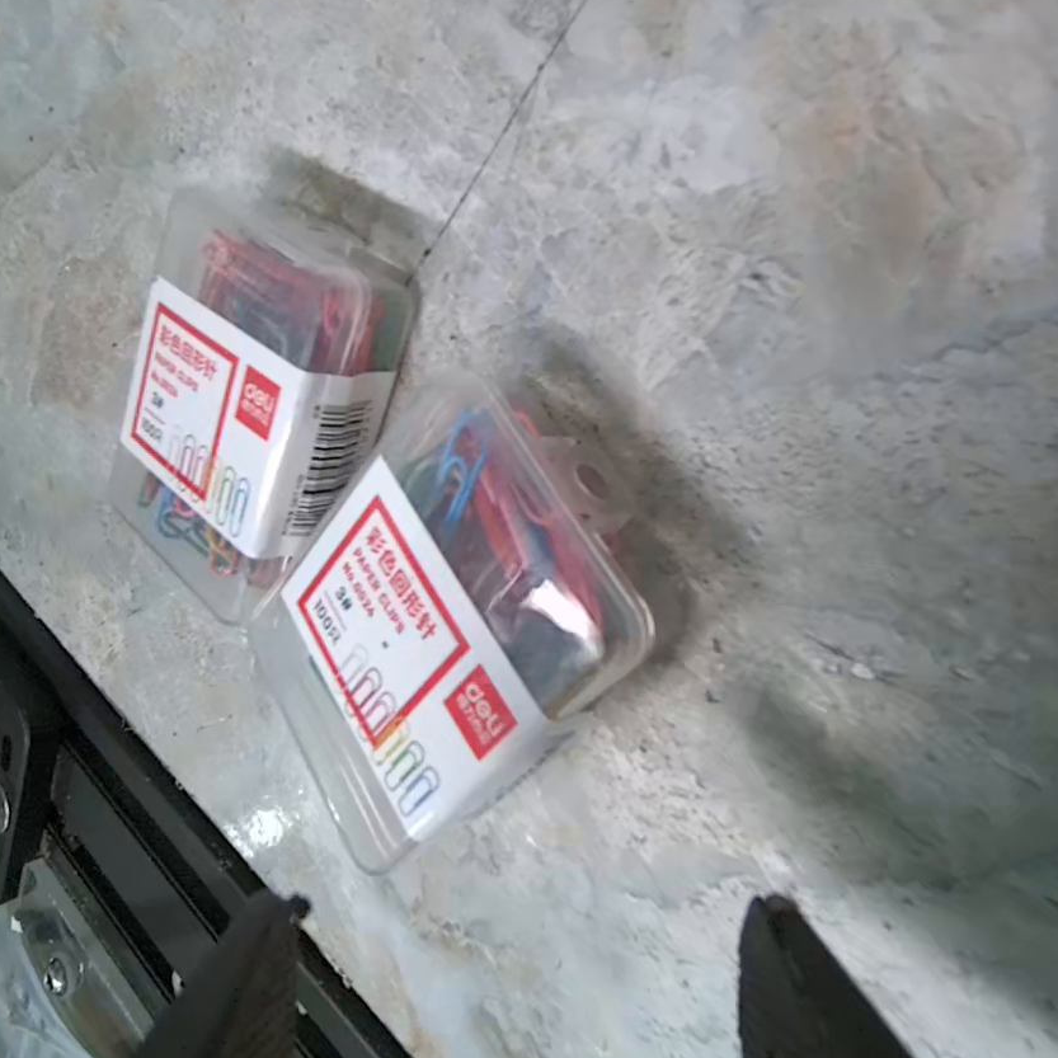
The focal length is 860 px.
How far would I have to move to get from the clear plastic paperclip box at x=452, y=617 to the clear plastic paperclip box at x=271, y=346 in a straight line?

0.061 metres

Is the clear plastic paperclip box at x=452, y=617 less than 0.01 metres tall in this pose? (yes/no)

No

